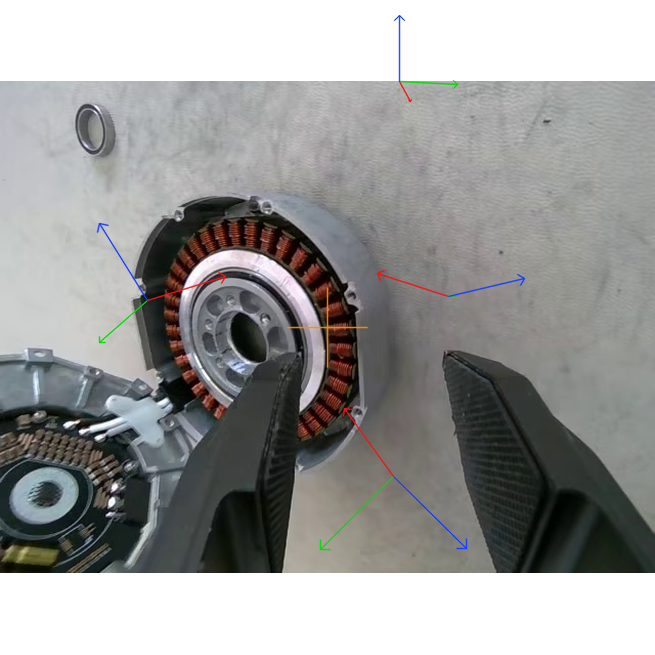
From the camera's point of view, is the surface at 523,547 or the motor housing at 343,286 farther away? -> The motor housing at 343,286.
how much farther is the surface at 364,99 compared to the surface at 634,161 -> My estimate is 24mm.
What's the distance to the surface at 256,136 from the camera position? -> Maybe 139mm.
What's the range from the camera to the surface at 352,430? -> I'd estimate 125mm.
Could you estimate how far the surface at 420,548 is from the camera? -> Roughly 160mm.
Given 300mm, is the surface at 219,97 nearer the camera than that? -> yes
